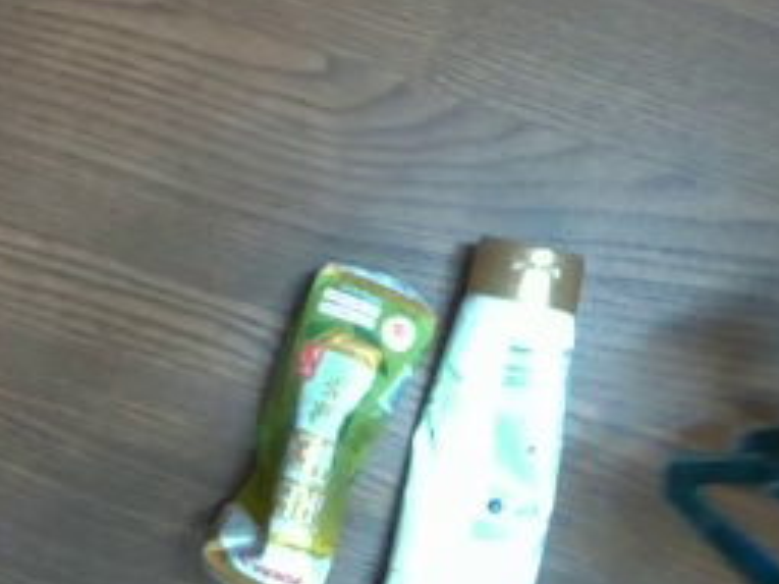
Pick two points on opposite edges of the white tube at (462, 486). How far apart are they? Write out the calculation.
True size ≈ 5.9 cm
Opposite edges: (411, 474), (551, 507)
Apparent size = √((551 − 411)² + (507 − 474)²) = 144 px
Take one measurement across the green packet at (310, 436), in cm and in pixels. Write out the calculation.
True size ≈ 4.7 cm
Opposite edges: (260, 415), (364, 459)
Apparent size = √((364 − 260)² + (459 − 415)²) = 113 px
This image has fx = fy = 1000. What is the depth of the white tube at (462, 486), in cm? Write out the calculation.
Distance = focal length × true size / apparent size = 1000 × 5.9 / 144 = 41.0 cm
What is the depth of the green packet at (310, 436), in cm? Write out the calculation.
Distance = focal length × true size / apparent size = 1000 × 4.7 / 113 = 41.6 cm
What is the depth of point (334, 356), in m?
0.394
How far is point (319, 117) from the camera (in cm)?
46.6
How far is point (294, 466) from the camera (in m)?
0.378
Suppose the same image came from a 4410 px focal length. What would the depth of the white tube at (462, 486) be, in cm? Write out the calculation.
Distance = focal length × true size / apparent size = 4410 × 5.9 / 144 = 180.7 cm
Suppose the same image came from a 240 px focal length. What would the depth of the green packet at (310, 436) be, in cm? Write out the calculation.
Distance = focal length × true size / apparent size = 240 × 4.7 / 113 = 10.0 cm
